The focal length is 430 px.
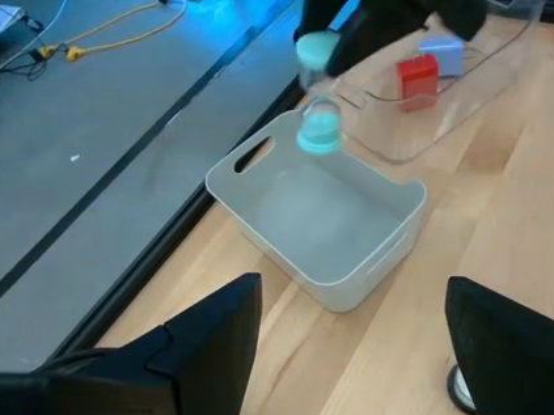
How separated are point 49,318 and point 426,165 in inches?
58.35

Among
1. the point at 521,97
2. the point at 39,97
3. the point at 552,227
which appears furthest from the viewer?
the point at 39,97

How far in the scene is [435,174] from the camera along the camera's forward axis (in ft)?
1.555

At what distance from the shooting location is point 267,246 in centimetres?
39.8

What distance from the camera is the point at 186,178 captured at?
1.771 metres

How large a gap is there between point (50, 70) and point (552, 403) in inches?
116.88

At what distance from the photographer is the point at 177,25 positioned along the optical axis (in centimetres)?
254.3

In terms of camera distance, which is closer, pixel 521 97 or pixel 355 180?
pixel 355 180

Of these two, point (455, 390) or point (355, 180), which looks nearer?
point (455, 390)

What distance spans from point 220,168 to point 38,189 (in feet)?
5.931

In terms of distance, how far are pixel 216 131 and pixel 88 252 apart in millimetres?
716

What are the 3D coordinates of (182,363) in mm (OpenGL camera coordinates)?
(-14, -23, -62)

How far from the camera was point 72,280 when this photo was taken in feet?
5.258

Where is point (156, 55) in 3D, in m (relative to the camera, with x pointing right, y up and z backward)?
(-0.652, 0.830, -2.398)

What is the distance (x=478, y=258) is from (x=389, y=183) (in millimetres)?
114

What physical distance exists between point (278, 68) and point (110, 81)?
0.932 metres

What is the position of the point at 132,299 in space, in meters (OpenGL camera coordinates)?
(-0.157, -0.101, -0.478)

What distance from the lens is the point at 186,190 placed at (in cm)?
172.9

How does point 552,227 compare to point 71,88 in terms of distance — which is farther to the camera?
point 71,88

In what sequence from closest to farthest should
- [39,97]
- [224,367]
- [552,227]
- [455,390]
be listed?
1. [224,367]
2. [455,390]
3. [552,227]
4. [39,97]

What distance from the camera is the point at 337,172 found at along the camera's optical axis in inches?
19.42

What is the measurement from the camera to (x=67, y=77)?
2.480 meters

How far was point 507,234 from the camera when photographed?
0.407 m
